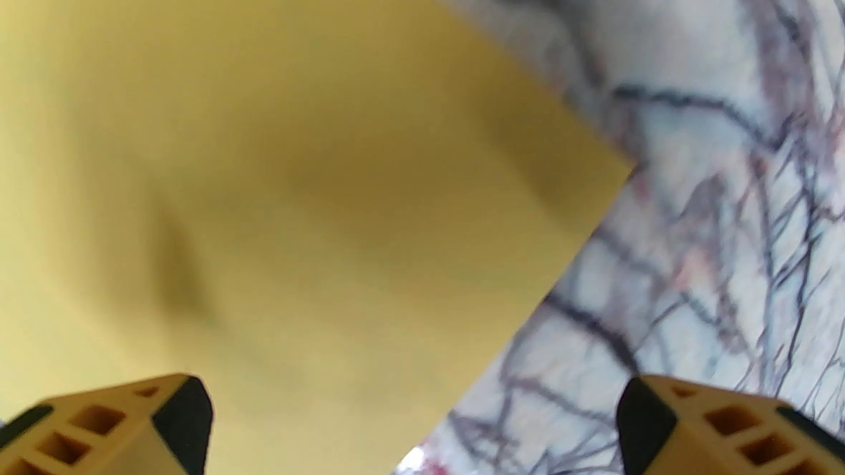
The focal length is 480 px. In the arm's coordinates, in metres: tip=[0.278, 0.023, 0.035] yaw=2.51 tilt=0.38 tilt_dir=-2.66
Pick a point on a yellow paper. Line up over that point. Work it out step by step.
Yellow paper: pixel (281, 182)
Going straight down, the gripper lands at: (371, 337)
Gap right in the picture ≈ -0.021 m
Gap up in the picture ≈ 0.042 m
Picture right, in the arm's axes = (cos(yaw), sin(yaw)) = (cos(2.51), sin(2.51)) = (-0.807, 0.590)
Picture up, in the arm's axes = (-sin(yaw), cos(yaw)) = (-0.590, -0.807)
Move = gap right × picture right + gap up × picture up = -0.021 × (-0.807, 0.590) + 0.042 × (-0.590, -0.807) = (-0.008, -0.046) m
New position = tip + move = (0.278, 0.023) + (-0.008, -0.046) = (0.270, -0.023) m
Length of the move = √((-0.008)² + (-0.046)²) = 0.047 m
Lined up already (within 0.02 m)? 0.047 ≥ 0.02, so no
